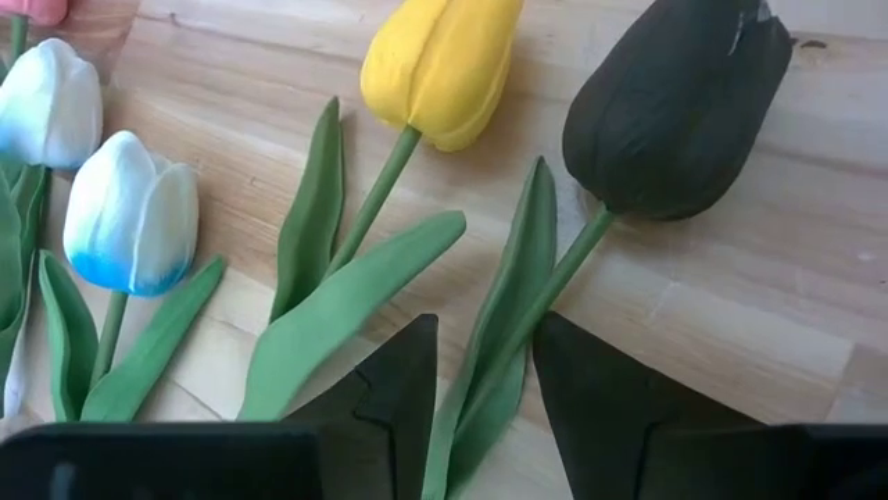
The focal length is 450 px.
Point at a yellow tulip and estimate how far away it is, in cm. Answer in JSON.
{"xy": [437, 63], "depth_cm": 9.5}
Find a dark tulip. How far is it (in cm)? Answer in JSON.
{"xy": [680, 111], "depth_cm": 7.0}
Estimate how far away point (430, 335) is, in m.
0.09
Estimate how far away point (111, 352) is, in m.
0.15
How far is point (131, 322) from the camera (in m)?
0.16
